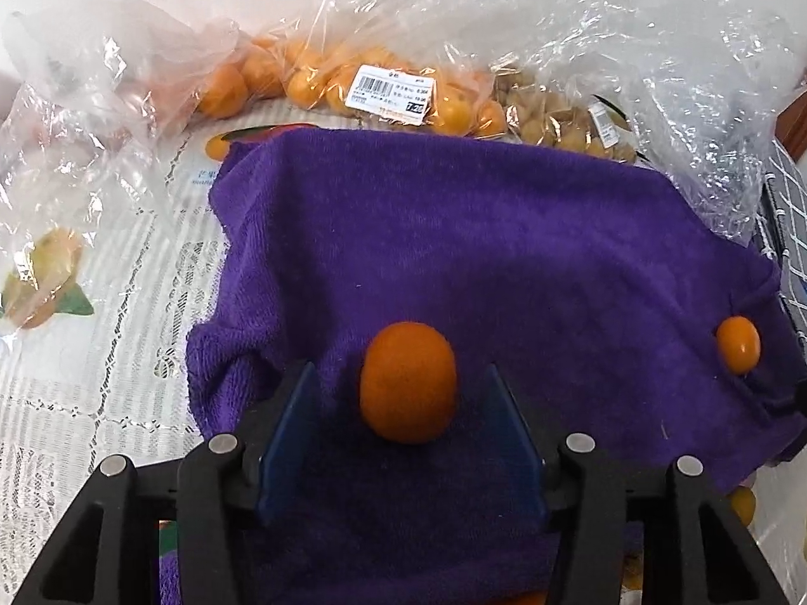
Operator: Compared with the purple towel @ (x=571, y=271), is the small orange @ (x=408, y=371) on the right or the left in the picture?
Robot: left
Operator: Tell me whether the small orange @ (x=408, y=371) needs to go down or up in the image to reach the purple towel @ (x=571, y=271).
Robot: up
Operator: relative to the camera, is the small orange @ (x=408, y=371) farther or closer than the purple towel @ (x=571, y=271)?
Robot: closer
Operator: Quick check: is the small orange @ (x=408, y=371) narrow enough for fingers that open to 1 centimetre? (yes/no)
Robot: no
